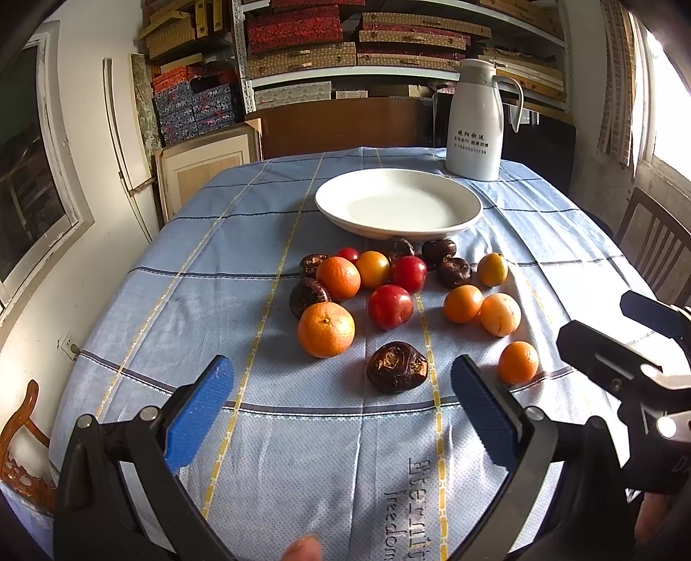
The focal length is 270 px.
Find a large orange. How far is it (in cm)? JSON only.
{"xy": [327, 326], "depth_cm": 20.4}
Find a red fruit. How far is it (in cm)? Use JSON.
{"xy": [389, 304], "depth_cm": 22.6}
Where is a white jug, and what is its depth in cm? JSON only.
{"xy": [476, 118], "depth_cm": 44.6}
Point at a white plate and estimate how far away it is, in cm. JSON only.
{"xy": [378, 203], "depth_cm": 42.7}
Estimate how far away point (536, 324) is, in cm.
22.2
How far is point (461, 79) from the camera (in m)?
0.42
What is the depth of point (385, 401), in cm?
18.9
